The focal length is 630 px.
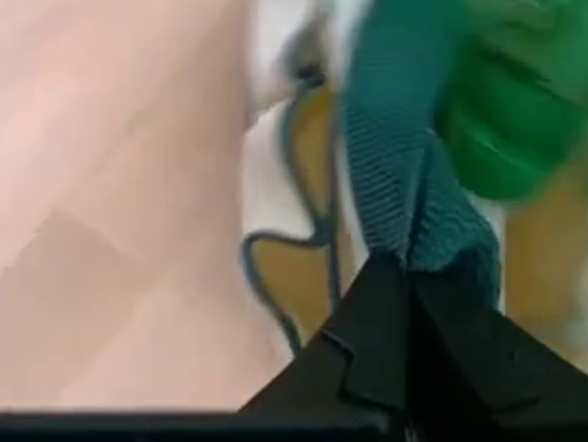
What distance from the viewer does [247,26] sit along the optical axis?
0.870 feet

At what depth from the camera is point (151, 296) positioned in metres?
0.245

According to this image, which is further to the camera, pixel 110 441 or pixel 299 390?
pixel 299 390

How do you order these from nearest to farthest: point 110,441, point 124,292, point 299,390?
point 110,441
point 299,390
point 124,292

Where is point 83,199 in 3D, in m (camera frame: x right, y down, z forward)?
(-0.080, -0.009, 0.247)

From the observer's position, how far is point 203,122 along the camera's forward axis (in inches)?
10.11

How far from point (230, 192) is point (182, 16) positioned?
0.255 feet

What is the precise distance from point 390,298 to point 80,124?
0.647ft

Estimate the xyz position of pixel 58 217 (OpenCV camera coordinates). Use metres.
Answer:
(-0.088, -0.002, 0.245)

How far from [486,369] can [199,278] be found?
0.625 feet

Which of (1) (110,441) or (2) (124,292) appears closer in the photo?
(1) (110,441)

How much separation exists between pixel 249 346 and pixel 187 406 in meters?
0.031

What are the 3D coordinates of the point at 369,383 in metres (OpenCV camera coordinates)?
(0.008, 0.016, 0.064)

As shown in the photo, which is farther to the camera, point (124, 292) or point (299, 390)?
point (124, 292)

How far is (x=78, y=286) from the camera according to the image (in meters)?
0.243

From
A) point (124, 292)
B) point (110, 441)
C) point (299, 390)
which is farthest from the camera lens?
point (124, 292)

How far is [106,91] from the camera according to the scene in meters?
0.254

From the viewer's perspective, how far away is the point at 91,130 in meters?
0.251

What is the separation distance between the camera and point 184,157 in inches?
10.00

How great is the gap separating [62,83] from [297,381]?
0.220m

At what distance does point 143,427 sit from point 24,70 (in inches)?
9.70

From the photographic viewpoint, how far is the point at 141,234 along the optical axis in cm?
24.8

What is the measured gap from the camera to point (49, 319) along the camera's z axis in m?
0.240
